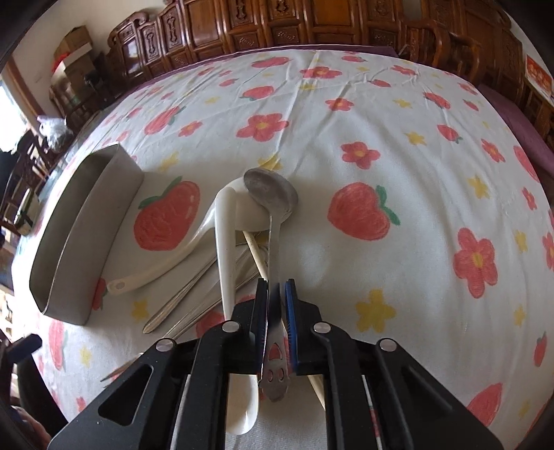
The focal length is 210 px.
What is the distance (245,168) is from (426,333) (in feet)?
0.637

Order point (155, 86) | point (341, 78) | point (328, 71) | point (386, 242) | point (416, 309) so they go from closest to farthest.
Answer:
point (416, 309) < point (386, 242) < point (341, 78) < point (328, 71) < point (155, 86)

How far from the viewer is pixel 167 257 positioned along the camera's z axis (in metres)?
0.159

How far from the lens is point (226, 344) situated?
6.9cm

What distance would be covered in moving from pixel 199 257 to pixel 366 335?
0.127 metres

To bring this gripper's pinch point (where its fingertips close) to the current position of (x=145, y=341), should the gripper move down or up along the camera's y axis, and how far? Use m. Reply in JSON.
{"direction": "down", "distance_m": 0.047}

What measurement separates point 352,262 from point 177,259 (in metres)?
0.129

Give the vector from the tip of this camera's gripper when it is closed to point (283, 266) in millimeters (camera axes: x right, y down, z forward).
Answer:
(4, -15, 9)

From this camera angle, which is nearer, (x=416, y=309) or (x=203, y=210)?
(x=416, y=309)

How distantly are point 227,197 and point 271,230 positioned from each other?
0.035 m

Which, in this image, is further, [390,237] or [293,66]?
[293,66]

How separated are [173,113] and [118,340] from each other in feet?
1.125

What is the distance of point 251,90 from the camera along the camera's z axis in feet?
0.893

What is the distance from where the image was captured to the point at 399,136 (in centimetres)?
17.6

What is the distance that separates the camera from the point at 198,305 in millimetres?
135

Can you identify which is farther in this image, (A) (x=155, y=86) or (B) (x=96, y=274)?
(A) (x=155, y=86)

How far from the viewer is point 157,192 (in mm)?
198

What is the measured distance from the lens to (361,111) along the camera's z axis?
0.667 feet

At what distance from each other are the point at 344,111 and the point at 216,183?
0.164 metres

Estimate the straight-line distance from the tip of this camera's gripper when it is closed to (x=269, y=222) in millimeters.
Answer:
46

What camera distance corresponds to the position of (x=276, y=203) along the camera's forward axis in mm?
144

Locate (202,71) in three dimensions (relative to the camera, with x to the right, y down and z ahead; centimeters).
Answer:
(-18.5, -40.6, 39.8)

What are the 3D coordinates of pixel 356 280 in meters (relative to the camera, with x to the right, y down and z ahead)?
(0.050, 0.030, 0.125)

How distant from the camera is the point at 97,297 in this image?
0.153 m

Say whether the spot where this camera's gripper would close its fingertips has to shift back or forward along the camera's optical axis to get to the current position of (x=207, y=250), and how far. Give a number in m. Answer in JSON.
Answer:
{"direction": "forward", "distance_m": 0.024}

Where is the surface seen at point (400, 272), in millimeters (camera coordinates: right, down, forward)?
(81, 25, 121)

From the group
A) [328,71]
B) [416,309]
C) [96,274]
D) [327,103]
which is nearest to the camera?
[416,309]
